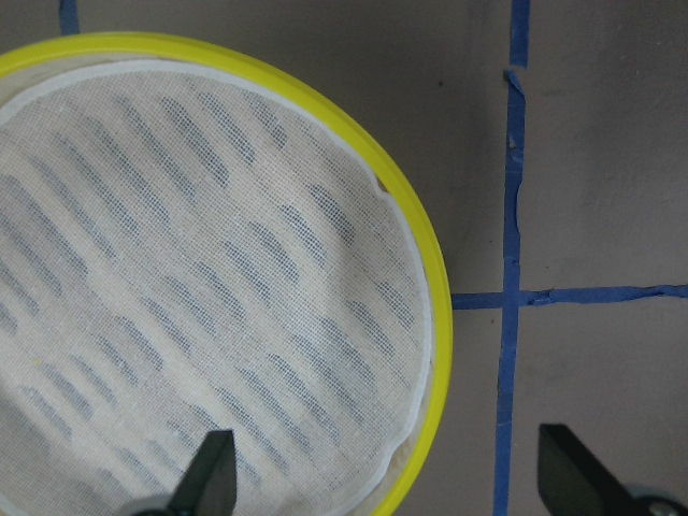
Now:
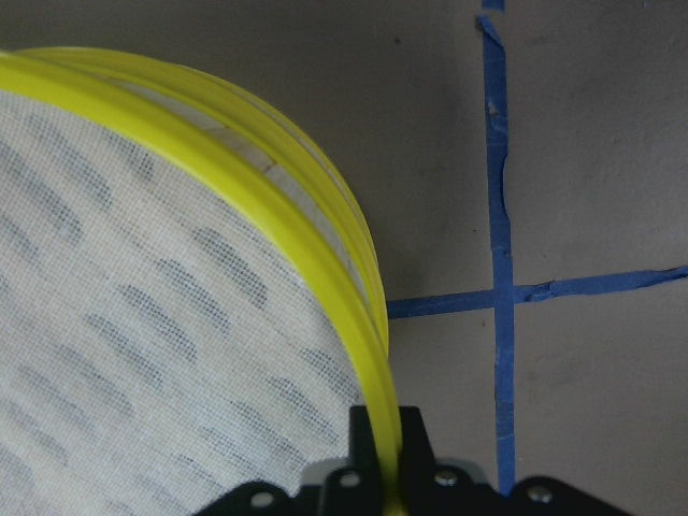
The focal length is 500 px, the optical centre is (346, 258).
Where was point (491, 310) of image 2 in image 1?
[500, 310]
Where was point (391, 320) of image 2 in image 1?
hidden
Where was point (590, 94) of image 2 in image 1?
[591, 138]
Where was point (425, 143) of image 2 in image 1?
[456, 166]
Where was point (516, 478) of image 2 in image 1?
[511, 463]
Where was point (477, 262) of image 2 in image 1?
[491, 268]
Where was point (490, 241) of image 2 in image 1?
[503, 251]
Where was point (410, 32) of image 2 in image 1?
[451, 78]
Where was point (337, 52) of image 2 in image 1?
[392, 88]
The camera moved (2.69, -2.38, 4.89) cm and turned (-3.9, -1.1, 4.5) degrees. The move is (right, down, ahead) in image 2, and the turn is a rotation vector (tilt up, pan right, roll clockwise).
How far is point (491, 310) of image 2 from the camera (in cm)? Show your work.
In image 1: (500, 310)
Lens distortion: small
With the camera's turn undone = (500, 310) rotated by (3.9, 1.1, -4.5) degrees = (512, 263)
Parallax in y = 263 − 310 = -47 px
Pixels from centre = 263 − 258 = 5 px
Depth = (focal length × move down − pixels from centre × move ahead) ÷ parallax = (500 × (-2.38) − 5 × 4.89) ÷ (-47) = (-1190 − 24.45) ÷ (-47) = -1214.45 ÷ (-47) = 25.8 cm
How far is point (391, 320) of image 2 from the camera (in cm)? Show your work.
In image 1: hidden, so can't triangulate
Depth by eye ≈ 25.9 cm
